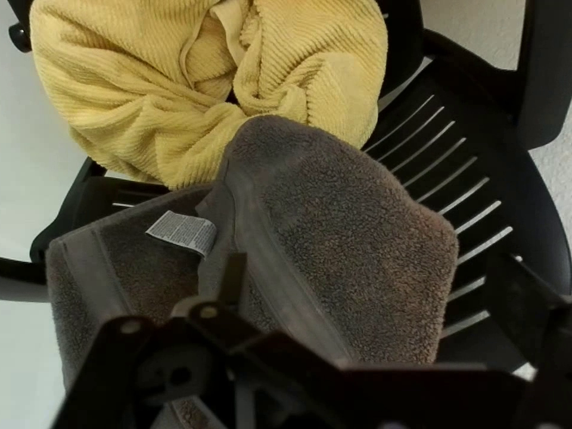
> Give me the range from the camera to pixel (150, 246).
Approximately 17.9 inches.
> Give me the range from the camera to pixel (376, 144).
Approximately 21.0 inches.
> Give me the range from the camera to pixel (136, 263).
Approximately 17.6 inches.
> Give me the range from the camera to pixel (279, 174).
Approximately 15.0 inches.
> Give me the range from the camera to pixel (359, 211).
Approximately 13.7 inches.
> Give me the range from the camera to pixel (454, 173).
Approximately 17.4 inches.
